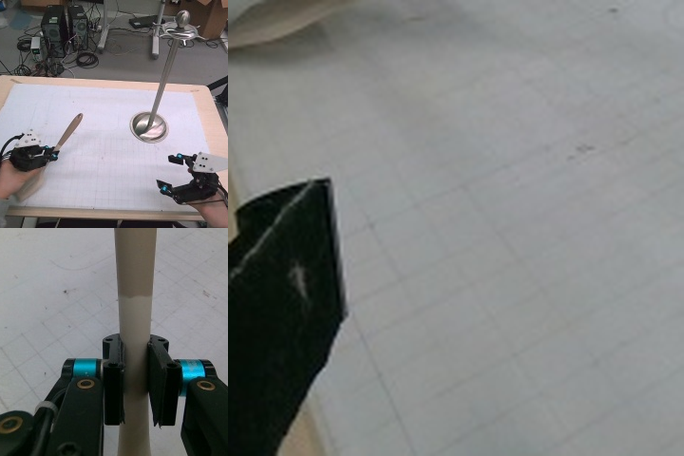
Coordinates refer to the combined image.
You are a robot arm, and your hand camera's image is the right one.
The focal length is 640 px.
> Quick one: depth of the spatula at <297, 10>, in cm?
It's 43.7 centimeters away.
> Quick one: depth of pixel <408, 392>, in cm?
It's 24.3 centimeters away.
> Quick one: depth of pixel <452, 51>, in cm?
It's 41.0 centimeters away.
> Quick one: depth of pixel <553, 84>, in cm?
It's 36.7 centimeters away.
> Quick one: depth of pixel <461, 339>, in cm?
It's 25.4 centimeters away.
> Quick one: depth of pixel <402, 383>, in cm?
It's 24.6 centimeters away.
